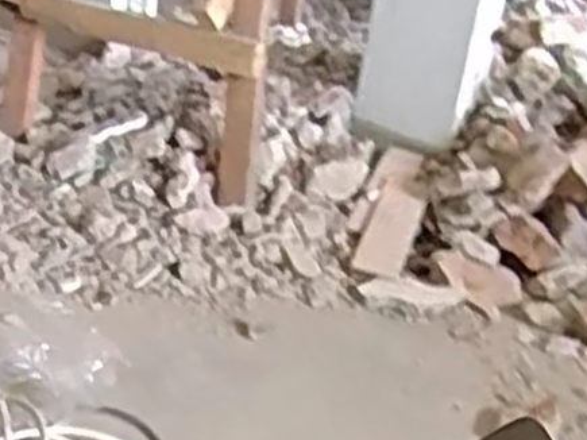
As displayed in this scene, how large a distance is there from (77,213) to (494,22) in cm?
85.5

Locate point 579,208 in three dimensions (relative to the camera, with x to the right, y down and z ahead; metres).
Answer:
(0.470, -0.016, 1.890)

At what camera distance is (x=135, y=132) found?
6.296ft

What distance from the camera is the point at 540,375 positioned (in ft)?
5.287

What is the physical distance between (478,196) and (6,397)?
956 millimetres

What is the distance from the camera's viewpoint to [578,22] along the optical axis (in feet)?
6.877

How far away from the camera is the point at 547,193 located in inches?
72.23

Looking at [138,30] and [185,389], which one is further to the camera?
[138,30]

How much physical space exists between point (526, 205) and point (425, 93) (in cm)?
33.4

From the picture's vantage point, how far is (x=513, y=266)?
1.813 m

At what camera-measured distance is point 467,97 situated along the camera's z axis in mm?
2038

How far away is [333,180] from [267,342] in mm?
451

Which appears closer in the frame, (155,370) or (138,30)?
(155,370)

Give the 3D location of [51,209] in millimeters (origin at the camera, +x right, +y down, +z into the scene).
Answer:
(-427, -19, 1802)

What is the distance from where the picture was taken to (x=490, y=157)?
1.921 m

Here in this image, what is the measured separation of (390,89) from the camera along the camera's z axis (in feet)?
6.861

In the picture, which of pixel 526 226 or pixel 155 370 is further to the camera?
pixel 526 226

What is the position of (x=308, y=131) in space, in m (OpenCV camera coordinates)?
(0.021, -0.166, 2.021)

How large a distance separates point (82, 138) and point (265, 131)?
13.50 inches

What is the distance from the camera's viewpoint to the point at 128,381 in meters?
1.476

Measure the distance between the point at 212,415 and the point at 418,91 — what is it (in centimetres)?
85.8
